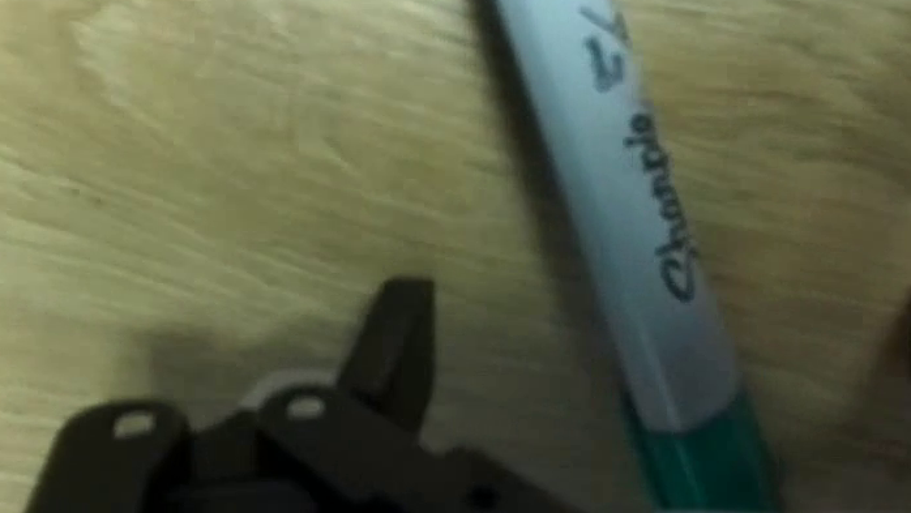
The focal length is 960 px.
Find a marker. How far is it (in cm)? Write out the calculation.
Pixel: (694, 431)
Opposite edges: (565, 201), (670, 167)
Size in the image = √((670 - 565)² + (201 - 167)²) = 110 px
True size ≈ 1.6 cm
Distance from the camera = focal length × true size / size in the image = 960 × 1.6 / 110 = 14.0 cm
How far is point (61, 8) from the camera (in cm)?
14.4
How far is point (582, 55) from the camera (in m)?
0.134
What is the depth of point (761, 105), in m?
0.153
